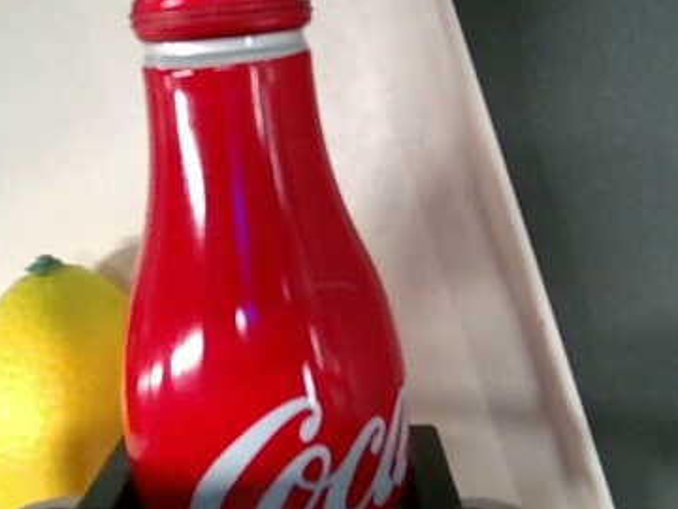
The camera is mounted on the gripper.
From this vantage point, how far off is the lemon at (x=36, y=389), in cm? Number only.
16.3
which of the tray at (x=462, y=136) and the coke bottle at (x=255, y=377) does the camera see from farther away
tray
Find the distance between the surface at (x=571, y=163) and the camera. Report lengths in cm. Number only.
15.9
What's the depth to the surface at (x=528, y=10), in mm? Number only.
154
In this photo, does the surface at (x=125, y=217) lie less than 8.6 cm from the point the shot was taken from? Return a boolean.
False
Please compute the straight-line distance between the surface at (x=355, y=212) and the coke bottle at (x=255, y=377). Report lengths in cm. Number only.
7.5
